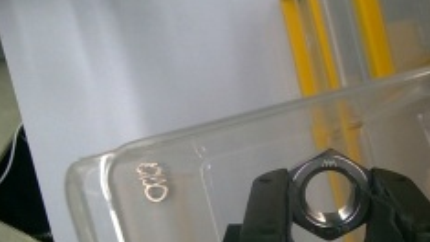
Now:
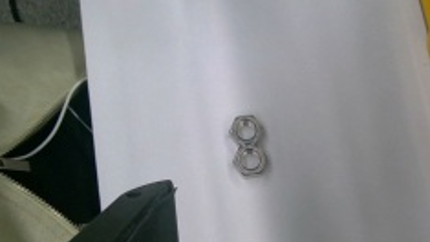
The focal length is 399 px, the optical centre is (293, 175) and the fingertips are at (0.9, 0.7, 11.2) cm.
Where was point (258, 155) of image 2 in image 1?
[161, 186]
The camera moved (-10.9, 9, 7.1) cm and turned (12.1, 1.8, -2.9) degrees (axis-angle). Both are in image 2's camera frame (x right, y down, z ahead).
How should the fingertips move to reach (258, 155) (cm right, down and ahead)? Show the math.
Match in image 1: (161, 186)
Lens distortion: small
Corrected for the turn = (161, 186) rotated by (-12.1, -1.8, 2.9) degrees = (141, 265)
Disparity in x = 141 - 258 = -117 px
Pixels from centre = 141 - 293 = -152 px
Depth = (focal length * move right - pixels from centre * move ahead) / disparity = (399 * (-10.9) - (-152) * 7.1) / (-117) = (-4349.1 - (-1079.2)) / (-117) = -3269.9 / (-117) = 27.9 cm
Right of the camera = (x - centre x) * depth / focal length = (258 - 293) * 27.9 / 399 = -2.4 cm
Down from the camera = (y - centre y) * depth / focal length = (155 - 175) * 27.9 / 399 = -1.4 cm
From the fingertips = (right, down, depth) - fingertips = (-2.4, -1.4, 27.9) - (0.9, 0.7, 11.2) = (-3.3, -2.1, 16.7) cm
Would closing now pinch that exact spot? no
